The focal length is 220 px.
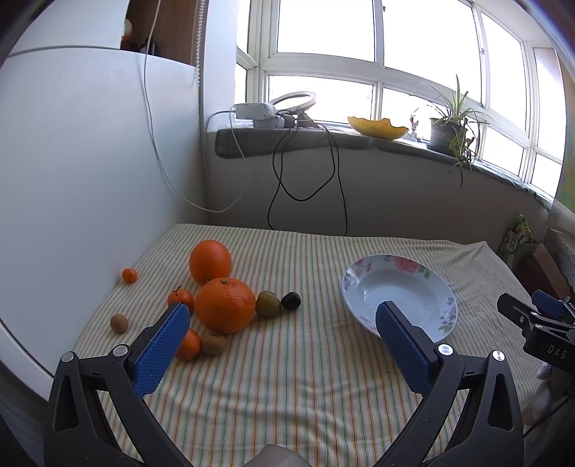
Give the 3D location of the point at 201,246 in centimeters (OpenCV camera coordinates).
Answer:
(-11.8, 1.0, 30.5)

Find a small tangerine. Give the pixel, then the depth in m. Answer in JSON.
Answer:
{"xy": [190, 345], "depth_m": 0.199}

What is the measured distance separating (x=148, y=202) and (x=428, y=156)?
0.722 m

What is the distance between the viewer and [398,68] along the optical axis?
910 millimetres

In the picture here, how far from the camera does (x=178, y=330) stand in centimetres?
9.0

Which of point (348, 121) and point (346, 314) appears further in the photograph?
point (348, 121)

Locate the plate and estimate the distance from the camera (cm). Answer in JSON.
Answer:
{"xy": [436, 283], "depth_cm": 28.2}

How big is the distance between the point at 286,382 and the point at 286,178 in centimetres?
49.8

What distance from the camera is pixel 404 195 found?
1.888 ft

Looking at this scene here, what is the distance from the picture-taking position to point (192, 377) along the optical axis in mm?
187

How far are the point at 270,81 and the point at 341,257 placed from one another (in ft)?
3.989

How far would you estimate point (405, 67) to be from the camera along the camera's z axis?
89.4cm

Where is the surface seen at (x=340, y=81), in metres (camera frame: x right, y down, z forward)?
(0.345, -0.942, 1.041)

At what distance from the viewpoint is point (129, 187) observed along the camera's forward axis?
0.318 meters

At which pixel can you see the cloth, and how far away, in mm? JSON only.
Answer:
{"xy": [287, 387], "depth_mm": 188}

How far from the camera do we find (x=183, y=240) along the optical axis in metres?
0.414

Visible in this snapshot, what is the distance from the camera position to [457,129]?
1.369ft

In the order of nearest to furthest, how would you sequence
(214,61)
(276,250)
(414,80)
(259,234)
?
(276,250), (259,234), (214,61), (414,80)

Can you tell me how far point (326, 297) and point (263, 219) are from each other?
396mm
